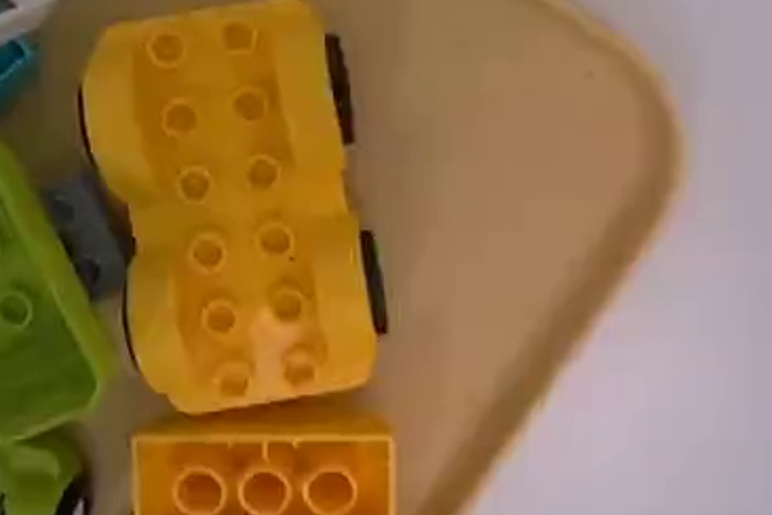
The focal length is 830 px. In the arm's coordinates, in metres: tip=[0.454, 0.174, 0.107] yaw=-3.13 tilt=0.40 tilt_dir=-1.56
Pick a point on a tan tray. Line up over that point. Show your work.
Tan tray: at (659, 115)
Going straight down, the gripper lands at: (393, 278)
Gap right in the picture ≈ 0.071 m
Gap up in the picture ≈ 0.043 m
Picture right, in the arm's axes = (cos(yaw), sin(yaw)) = (cos(-3.13), sin(-3.13)) = (-1.000, -0.012)
Picture up, in the arm's axes = (-sin(yaw), cos(yaw)) = (0.012, -1.000)
Move = gap right · picture right + gap up · picture up = 0.071 · (-1.000, -0.012) + 0.043 · (0.012, -1.000) = (-0.070, -0.044) m
New position = tip + move = (0.454, 0.174) + (-0.070, -0.044) = (0.384, 0.130) m
Length of the move = √((-0.070)² + (-0.044)²) = 0.083 m
Lined up already (within 0.02 m)? 0.083 ≥ 0.02, so no
